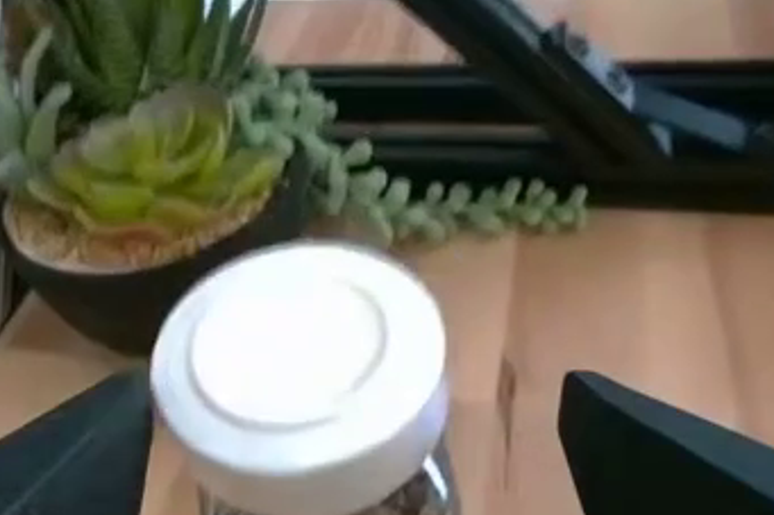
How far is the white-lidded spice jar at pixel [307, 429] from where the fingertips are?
1.2 cm.

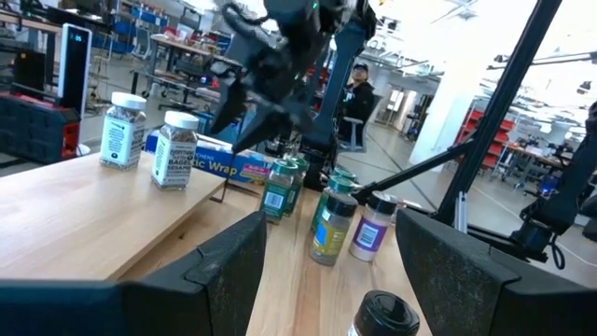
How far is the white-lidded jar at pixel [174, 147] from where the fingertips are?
37.4 cm.

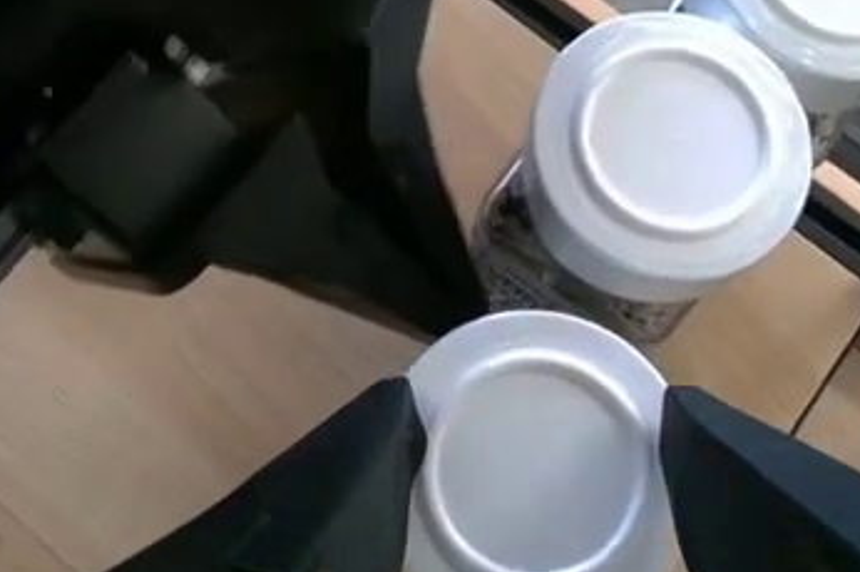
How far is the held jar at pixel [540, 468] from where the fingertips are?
0.7 cm.

